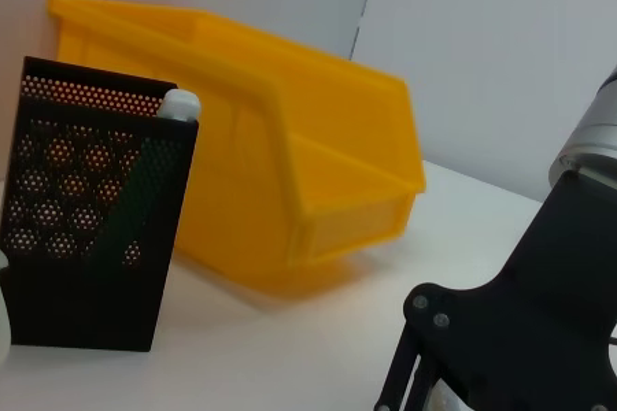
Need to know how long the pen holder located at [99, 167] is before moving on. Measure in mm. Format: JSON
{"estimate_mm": 129}
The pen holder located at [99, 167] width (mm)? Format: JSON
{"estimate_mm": 69}
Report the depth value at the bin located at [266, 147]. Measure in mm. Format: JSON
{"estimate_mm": 435}
